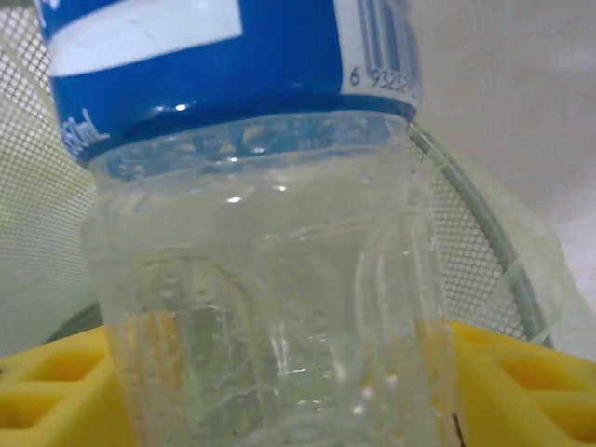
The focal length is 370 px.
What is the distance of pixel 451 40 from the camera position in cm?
24.4

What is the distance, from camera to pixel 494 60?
0.823 ft

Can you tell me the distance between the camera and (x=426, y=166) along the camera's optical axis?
0.179 meters

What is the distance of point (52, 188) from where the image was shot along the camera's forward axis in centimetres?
21.1

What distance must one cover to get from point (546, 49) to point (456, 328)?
247 mm

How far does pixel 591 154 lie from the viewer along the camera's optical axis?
30.4 cm

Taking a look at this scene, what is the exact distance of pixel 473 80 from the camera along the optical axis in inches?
10.39

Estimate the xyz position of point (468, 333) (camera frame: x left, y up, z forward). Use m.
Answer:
(-0.039, -0.025, 0.082)

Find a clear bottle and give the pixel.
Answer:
(270,279)

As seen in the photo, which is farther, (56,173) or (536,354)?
(56,173)

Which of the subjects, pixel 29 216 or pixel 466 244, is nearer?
pixel 466 244

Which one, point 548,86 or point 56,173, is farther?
point 548,86

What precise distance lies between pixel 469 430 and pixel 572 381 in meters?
0.022

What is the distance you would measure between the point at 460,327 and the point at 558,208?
13.97 inches

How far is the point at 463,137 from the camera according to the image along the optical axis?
304mm

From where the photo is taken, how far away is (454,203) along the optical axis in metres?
0.169

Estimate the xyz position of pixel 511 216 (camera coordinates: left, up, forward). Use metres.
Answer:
(-0.223, 0.006, 0.375)

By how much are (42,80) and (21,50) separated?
14 millimetres
